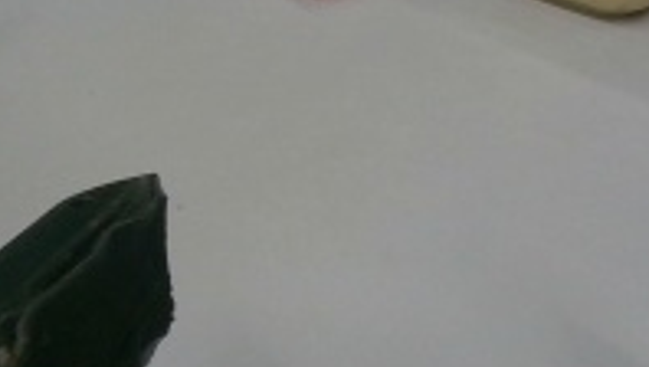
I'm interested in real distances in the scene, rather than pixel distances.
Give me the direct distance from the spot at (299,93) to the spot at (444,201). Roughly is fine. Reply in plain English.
Measured point to point, the spot at (299,93) and the spot at (444,201) are 9 cm apart.
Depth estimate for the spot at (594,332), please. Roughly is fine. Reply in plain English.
Relative to the camera, the spot at (594,332) sits at a depth of 18 cm.
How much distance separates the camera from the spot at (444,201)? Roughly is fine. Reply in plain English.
In this image, the depth of the spot at (444,201) is roughly 23 cm.
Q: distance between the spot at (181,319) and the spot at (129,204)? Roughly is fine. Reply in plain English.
In the real scene, the spot at (181,319) and the spot at (129,204) are separated by 12 cm, point to point.
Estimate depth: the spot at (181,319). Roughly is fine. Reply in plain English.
The distance between the lens and the spot at (181,319) is 20 cm.
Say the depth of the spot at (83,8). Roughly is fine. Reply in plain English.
The estimated depth of the spot at (83,8) from the camera is 36 cm.
